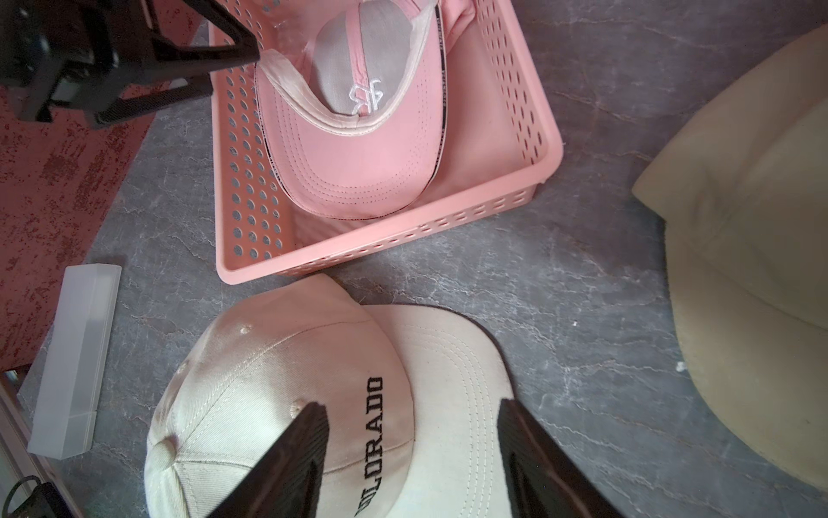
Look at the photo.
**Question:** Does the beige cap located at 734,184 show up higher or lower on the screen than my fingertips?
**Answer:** higher

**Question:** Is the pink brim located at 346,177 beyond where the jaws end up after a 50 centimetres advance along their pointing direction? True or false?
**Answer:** false

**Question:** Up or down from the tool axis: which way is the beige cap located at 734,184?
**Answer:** up

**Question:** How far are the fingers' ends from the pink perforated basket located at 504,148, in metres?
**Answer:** ~0.22 metres

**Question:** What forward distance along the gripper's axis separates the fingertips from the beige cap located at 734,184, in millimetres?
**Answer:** ~97 millimetres

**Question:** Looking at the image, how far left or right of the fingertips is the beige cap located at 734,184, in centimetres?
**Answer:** 18 centimetres to the right

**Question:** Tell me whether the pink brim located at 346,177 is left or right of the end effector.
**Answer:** left

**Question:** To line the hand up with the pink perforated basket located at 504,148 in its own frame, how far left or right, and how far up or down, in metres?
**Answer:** 0.08 metres to the right and 0.05 metres up

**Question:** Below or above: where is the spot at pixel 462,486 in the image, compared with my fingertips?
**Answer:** below

